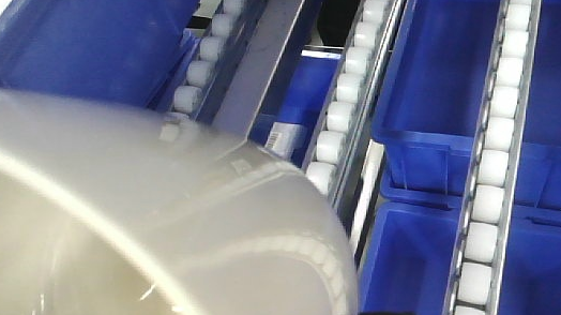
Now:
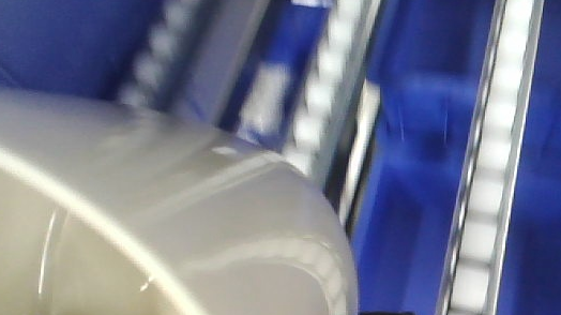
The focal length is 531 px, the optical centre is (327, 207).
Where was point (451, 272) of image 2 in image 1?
[450, 314]
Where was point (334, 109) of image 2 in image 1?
[340, 155]
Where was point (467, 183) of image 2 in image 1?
[464, 228]
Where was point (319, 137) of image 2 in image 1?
[327, 181]
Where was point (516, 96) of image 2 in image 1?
[509, 147]
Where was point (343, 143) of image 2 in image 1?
[349, 193]
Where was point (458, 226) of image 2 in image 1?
[456, 270]
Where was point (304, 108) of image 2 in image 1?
[313, 158]
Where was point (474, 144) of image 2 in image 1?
[470, 191]
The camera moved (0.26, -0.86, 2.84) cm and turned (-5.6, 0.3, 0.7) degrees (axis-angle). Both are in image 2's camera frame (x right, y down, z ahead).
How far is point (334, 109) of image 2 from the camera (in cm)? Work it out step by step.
In image 1: (340, 155)
Lens distortion: small
Corrected for the turn = (340, 155) rotated by (5.6, -0.3, -0.7) degrees = (336, 102)
Shift in y = 102 - 109 = -7 px, too small to triangulate
Estimated depth ≈ 44.7 cm
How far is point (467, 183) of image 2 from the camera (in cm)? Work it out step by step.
In image 1: (464, 228)
Lens distortion: small
Corrected for the turn = (464, 228) rotated by (5.6, -0.3, -0.7) degrees = (461, 174)
Shift in y = 174 - 183 = -9 px, too small to triangulate
Estimated depth ≈ 39.4 cm
